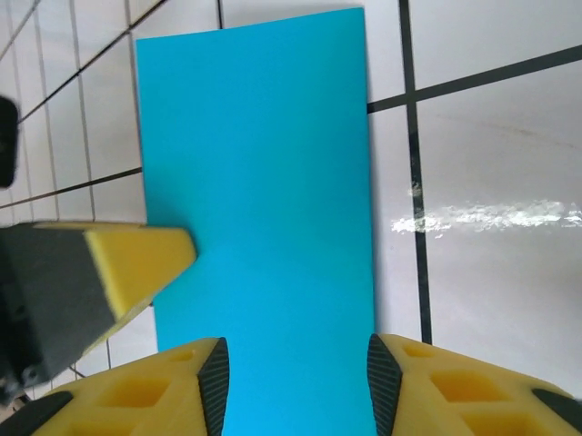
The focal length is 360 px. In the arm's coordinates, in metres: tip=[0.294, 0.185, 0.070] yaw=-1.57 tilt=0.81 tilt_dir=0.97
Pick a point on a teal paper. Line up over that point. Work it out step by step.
Teal paper: pixel (255, 118)
Where the gripper would land: (401, 304)
Error right in the image ≈ -0.051 m
Error up in the image ≈ 0.076 m
Image right, in the arm's axes = (cos(yaw), sin(yaw)) = (cos(-1.57), sin(-1.57)) = (0.001, -1.000)
Image up, in the arm's axes = (-sin(yaw), cos(yaw)) = (1.000, 0.001)
Move = error right × image right + error up × image up = -0.051 × (0.001, -1.000) + 0.076 × (1.000, 0.001) = (0.076, 0.051) m
Goal = tip + move = (0.294, 0.185) + (0.076, 0.051) = (0.370, 0.236) m
Length of the move = √(0.076² + 0.051²) = 0.092 m
Lined up to begin with (within 0.02 m)? 0.092 ≥ 0.02, so no
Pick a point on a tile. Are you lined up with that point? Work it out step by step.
Tile: pixel (107, 82)
Where the gripper would land: (401, 304)
Error right in the image ≈ -0.239 m
Error up in the image ≈ 0.142 m
Image right, in the arm's axes = (cos(yaw), sin(yaw)) = (cos(-1.57), sin(-1.57)) = (0.001, -1.000)
Image up, in the arm's axes = (-sin(yaw), cos(yaw)) = (1.000, 0.001)
Move = error right × image right + error up × image up = -0.239 × (0.001, -1.000) + 0.142 × (1.000, 0.001) = (0.142, 0.239) m
Goal = tip + move = (0.294, 0.185) + (0.142, 0.239) = (0.436, 0.424) m
Length of the move = √(0.142² + 0.239²) = 0.278 m
Lined up (within 0.02 m)? 0.278 ≥ 0.02, so no
